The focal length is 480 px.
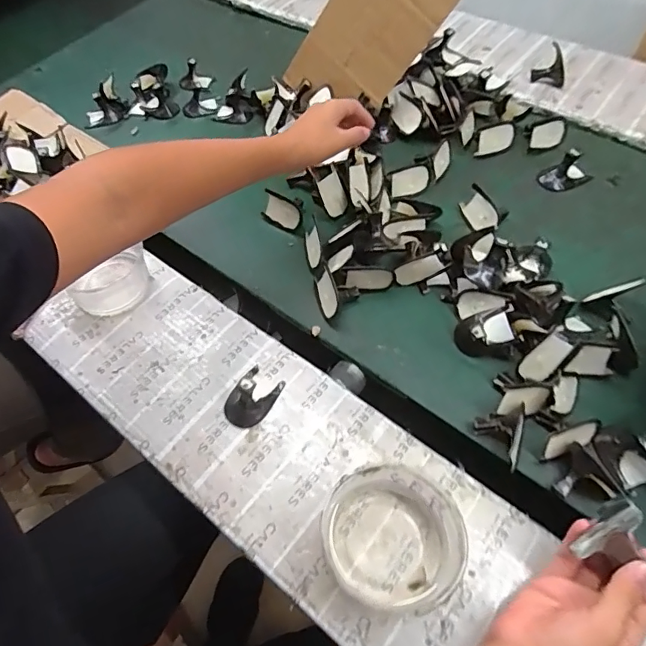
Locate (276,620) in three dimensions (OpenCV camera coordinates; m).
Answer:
(-0.113, 0.699, 1.091)

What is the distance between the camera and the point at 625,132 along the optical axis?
2.627 ft

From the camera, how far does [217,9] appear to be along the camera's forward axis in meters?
1.073

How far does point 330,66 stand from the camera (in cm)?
76.0

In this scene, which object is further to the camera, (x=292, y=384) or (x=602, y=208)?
(x=602, y=208)

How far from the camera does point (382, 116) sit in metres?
0.805

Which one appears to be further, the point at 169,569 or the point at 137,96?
the point at 137,96

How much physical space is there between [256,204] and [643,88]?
2.190 ft

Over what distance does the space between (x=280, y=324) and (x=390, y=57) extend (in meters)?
0.424

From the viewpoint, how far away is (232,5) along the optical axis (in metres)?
1.067

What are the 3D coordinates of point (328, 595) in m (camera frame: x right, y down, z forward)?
(0.003, 0.249, 0.429)

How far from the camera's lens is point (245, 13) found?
1057 millimetres

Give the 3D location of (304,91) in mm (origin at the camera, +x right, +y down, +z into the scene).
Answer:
(-35, -373, 785)

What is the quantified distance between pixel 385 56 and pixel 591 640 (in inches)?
28.67

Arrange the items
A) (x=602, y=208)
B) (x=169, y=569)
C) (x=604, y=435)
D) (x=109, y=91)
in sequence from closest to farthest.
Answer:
(x=604, y=435) → (x=169, y=569) → (x=602, y=208) → (x=109, y=91)

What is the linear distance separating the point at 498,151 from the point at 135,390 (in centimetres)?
64.3

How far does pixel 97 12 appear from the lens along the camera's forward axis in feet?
3.785

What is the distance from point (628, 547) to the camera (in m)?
0.407

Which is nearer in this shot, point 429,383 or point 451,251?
point 429,383

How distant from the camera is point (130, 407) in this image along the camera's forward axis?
0.523m

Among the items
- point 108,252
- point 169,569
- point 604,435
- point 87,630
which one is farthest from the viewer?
point 169,569

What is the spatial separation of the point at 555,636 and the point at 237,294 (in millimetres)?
519

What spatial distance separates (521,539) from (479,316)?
242 mm
